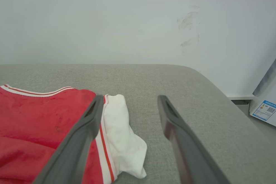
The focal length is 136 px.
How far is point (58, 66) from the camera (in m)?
0.399
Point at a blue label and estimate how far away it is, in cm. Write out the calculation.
Pixel: (265, 110)
Edges: (257, 118), (272, 103)
Apparent size = √((272 - 257)² + (118 - 103)²) = 21 px
Real size ≈ 11.3 cm
Distance from the camera = focal length × real size / apparent size = 136 × 11.3 / 21 = 73.2 cm
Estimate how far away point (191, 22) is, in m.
0.544
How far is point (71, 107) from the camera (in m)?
0.243
